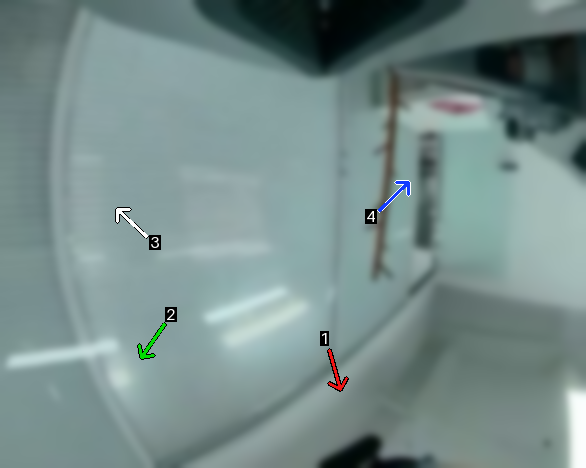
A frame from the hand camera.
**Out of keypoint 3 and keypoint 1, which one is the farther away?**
keypoint 1

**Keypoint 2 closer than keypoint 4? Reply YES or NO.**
YES

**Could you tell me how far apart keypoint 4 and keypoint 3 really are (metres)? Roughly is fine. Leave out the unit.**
1.9

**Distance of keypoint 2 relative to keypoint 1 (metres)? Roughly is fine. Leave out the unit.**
1.4

